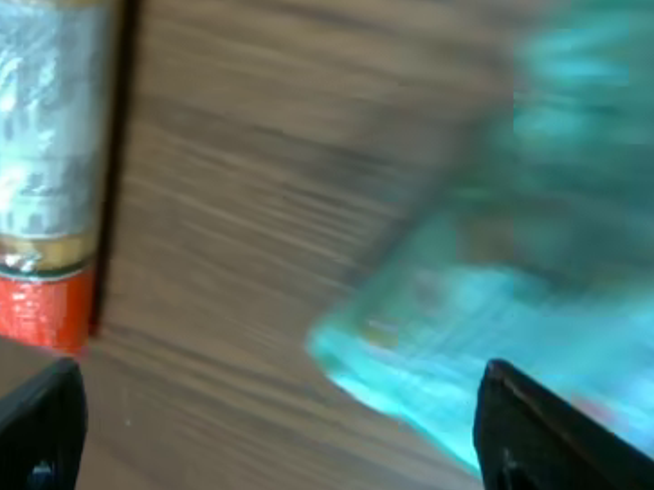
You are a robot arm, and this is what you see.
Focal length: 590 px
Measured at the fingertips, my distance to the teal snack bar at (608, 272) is 3.2 inches.
